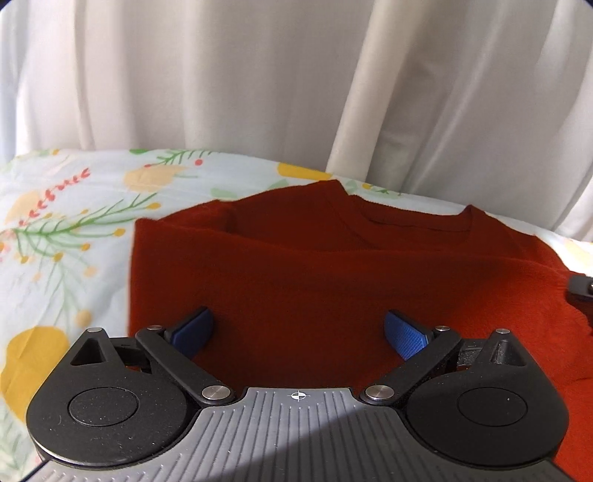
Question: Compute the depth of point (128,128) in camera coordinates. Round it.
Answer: 31 cm

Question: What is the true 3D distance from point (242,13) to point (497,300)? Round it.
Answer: 37 cm

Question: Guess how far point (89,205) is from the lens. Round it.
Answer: 22 cm

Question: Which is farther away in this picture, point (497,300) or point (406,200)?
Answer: point (406,200)

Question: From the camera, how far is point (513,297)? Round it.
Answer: 18 cm

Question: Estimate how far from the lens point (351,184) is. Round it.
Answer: 31 cm

